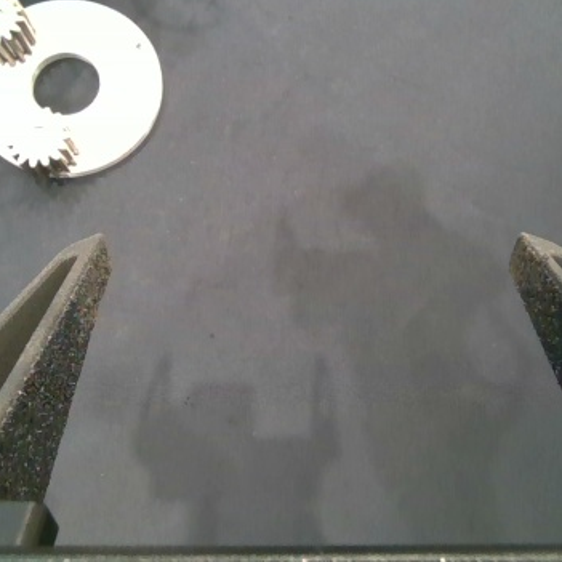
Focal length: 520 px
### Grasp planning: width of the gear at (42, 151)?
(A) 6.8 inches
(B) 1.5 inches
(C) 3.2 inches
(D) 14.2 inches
(B)

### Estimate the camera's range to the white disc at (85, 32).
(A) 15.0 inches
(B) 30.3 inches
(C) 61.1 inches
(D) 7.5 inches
(A)

